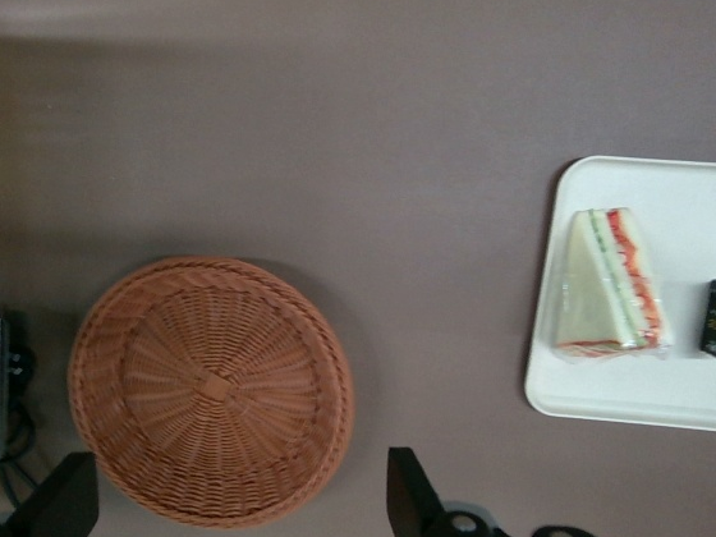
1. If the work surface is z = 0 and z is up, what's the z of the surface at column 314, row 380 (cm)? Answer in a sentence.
It's 1.6 cm up.
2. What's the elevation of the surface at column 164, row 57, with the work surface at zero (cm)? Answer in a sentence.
Its height is 0.0 cm.
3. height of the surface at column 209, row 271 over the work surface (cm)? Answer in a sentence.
It's 5.9 cm up.
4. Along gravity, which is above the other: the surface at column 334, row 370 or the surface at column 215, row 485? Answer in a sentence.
The surface at column 334, row 370 is higher.
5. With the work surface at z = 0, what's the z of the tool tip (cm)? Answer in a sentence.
The tips are 36.2 cm up.
